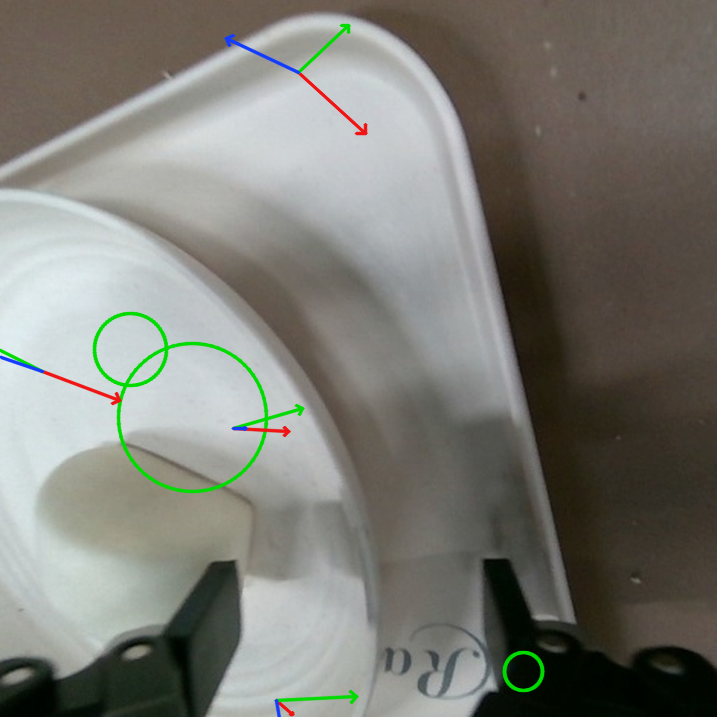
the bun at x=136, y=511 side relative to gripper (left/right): left
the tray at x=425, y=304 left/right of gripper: right
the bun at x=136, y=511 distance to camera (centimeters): 16.4
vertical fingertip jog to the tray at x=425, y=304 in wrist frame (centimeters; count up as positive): +7.7
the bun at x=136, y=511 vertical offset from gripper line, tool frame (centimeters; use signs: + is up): +2.0
